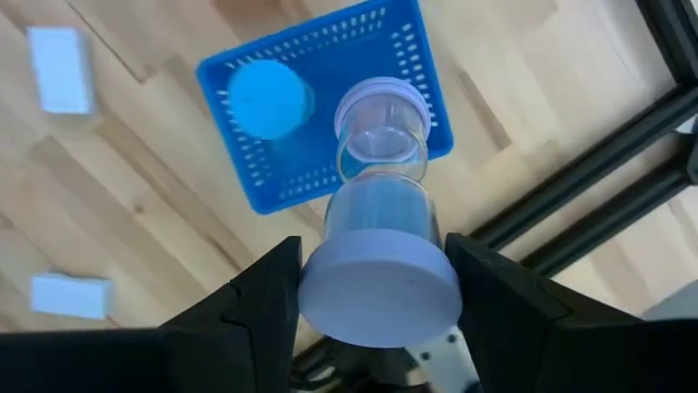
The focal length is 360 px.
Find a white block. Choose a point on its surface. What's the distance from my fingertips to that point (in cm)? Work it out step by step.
Where the fingertips would meet: at (381, 254), depth ≈ 10.9 cm
White block: at (57, 43), depth ≈ 27.1 cm
Ahead = object depth - fingertip depth = 27.1 - 10.9 = 16.2 cm
Right of the fingertips ≈ -23.4 cm
Down from the fingertips ≈ -13.4 cm
Total distance = √(ahead² + right² + down²) = √(16.2² + (-23.4)² + (-13.4)²) = 31.5 cm
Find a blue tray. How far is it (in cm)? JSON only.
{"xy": [360, 44], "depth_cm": 26.9}
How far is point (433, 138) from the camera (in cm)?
25.6
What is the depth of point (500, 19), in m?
0.287
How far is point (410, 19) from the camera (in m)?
0.243
